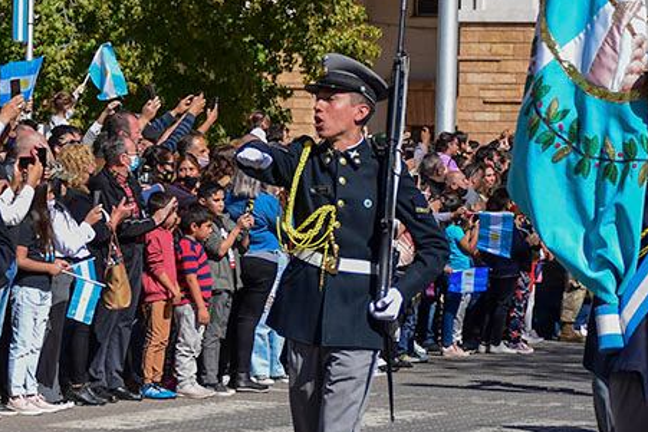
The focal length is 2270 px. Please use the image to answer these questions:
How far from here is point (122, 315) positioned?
1703 cm

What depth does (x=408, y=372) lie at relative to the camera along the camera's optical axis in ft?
67.9

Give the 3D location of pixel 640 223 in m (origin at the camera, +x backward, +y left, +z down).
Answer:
(-7.31, -1.02, 0.02)

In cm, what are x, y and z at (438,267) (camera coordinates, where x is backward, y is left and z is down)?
(-950, -48, 22)

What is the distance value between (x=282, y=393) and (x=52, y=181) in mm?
2860

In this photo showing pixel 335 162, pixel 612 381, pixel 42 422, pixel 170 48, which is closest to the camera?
pixel 612 381

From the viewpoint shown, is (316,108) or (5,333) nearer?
(316,108)

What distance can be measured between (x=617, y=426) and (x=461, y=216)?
50.5ft

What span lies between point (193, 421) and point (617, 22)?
8.79m

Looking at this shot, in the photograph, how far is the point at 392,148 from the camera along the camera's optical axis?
9195mm

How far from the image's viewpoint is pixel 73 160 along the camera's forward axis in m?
16.6

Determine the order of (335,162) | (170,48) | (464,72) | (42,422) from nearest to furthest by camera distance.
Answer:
(335,162)
(42,422)
(170,48)
(464,72)

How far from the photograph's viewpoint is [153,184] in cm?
1804

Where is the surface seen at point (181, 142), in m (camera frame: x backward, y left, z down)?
(-19.37, 1.21, -0.62)

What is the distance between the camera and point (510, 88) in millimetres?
42474

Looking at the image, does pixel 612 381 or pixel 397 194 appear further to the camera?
pixel 397 194

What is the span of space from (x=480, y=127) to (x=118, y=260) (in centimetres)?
2634

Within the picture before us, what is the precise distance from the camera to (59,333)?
55.1 ft

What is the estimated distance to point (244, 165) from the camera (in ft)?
30.6

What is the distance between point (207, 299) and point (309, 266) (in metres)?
8.67

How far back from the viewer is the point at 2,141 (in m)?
16.3

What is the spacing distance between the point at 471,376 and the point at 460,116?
75.2ft

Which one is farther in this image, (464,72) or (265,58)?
(464,72)
